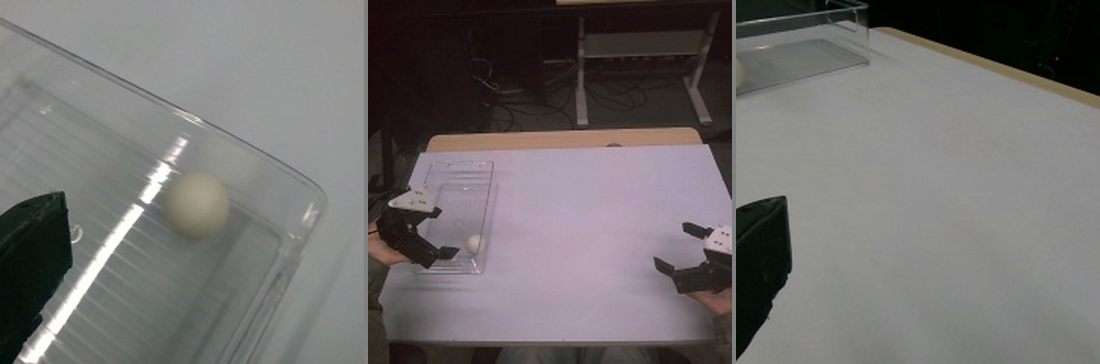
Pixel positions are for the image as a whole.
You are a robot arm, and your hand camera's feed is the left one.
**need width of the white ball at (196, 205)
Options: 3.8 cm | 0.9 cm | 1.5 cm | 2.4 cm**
3.8 cm

